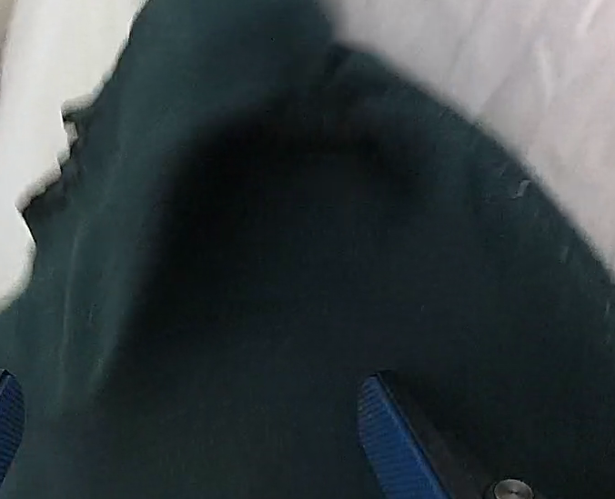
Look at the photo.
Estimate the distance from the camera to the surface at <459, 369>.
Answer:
0.137 m.
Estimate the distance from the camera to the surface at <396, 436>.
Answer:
0.106 m.
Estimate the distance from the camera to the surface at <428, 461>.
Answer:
0.092 m.
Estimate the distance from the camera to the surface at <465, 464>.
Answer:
0.090 m.
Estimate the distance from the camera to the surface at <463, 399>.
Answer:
0.134 m.
